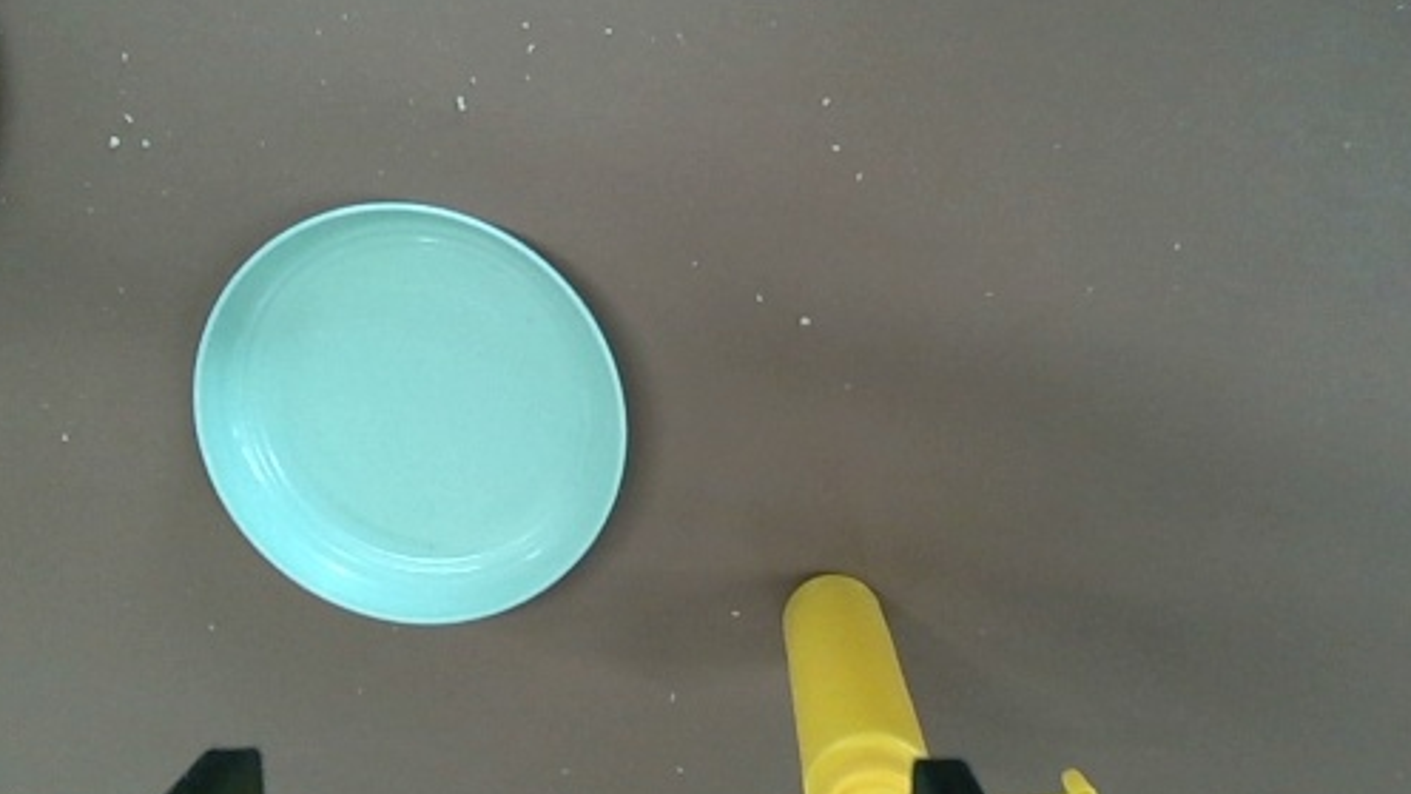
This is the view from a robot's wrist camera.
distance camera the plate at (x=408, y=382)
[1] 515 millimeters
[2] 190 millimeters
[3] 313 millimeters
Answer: [1]
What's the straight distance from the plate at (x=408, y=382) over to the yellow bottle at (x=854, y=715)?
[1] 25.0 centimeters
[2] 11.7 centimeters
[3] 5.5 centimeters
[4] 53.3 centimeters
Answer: [1]
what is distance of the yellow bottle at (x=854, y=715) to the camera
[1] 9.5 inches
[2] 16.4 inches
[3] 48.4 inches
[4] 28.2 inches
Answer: [2]
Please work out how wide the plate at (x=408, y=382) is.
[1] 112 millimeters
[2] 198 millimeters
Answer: [2]
